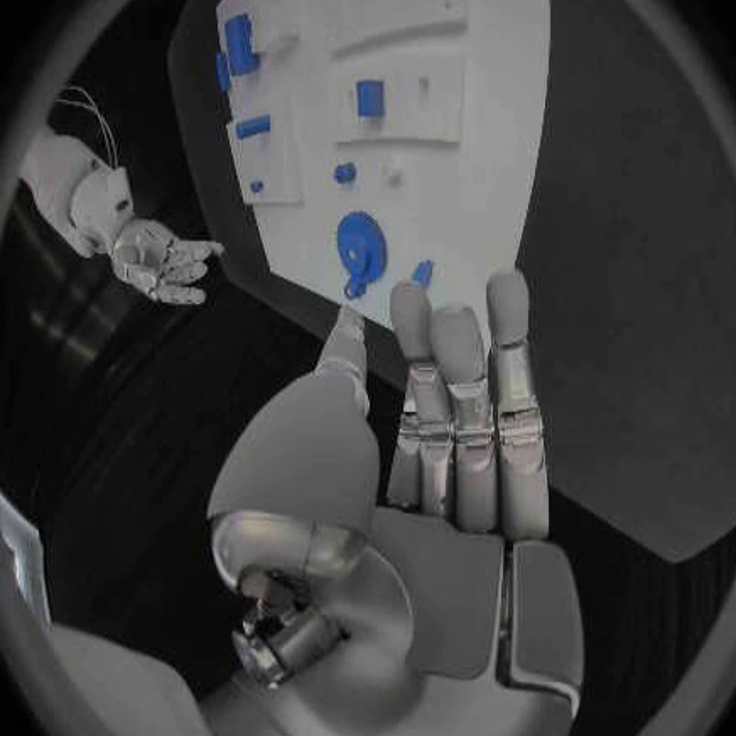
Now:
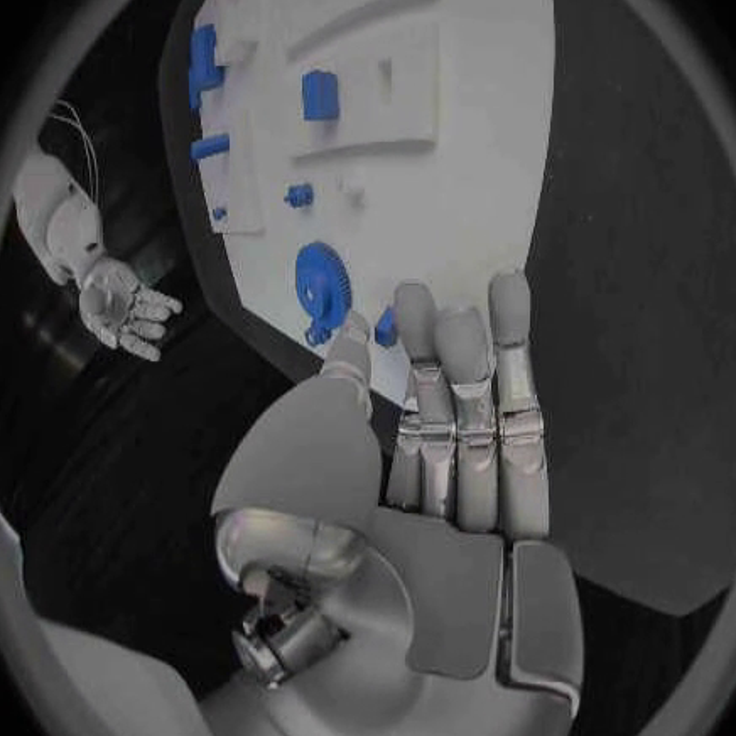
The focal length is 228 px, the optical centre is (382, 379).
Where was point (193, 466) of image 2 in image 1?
[218, 431]
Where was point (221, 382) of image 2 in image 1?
[242, 350]
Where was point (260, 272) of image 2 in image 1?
[296, 239]
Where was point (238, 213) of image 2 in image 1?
[277, 186]
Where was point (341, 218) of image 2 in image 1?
[382, 194]
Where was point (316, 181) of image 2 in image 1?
[359, 162]
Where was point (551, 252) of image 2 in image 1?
[545, 225]
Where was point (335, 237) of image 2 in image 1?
[375, 209]
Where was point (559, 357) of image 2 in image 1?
[553, 304]
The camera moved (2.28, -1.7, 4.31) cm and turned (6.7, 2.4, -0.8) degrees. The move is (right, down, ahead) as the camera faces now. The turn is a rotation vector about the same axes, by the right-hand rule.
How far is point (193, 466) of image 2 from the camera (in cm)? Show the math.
In image 1: (218, 431)
Lens distortion: too large to triangulate
Depth by eye ≈ 53.8 cm
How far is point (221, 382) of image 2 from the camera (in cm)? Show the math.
In image 1: (242, 350)
Lens distortion: too large to triangulate
Depth by eye ≈ 75.7 cm
